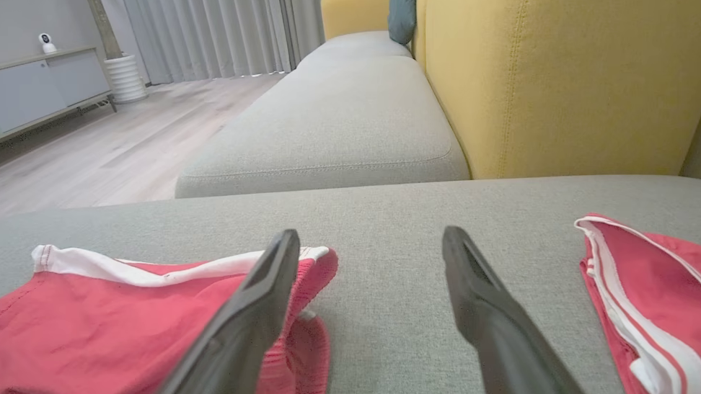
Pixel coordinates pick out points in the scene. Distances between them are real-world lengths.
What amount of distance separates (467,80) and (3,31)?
10.193 ft

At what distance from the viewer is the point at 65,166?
1.875m

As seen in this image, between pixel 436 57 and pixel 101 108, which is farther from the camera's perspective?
pixel 101 108

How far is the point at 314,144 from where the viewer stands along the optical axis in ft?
2.206

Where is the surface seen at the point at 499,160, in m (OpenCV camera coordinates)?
(0.238, -0.058, 0.560)

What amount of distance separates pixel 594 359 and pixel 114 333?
309mm

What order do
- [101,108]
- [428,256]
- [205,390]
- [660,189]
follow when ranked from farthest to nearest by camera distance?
[101,108]
[660,189]
[428,256]
[205,390]

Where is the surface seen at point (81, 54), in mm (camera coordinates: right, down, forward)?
(-1907, -1014, 2585)

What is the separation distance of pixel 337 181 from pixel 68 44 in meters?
3.285

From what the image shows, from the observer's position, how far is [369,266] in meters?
0.298

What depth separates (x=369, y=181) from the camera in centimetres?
62.4

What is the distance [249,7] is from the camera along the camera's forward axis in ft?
11.359

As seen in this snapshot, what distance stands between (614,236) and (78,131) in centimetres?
306.3

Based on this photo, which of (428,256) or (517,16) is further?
(517,16)

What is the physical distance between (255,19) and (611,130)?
3.652 metres

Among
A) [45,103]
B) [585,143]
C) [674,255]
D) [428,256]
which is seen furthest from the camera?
[45,103]

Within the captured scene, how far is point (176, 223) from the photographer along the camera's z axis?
0.422 m

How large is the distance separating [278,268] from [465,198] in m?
0.342

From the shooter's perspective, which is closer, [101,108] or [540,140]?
[540,140]

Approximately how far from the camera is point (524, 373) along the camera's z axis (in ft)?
0.197

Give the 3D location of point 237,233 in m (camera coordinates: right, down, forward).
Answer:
(-0.118, 0.039, 0.377)

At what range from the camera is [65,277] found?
1.038 feet

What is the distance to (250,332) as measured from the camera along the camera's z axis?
7.5 centimetres
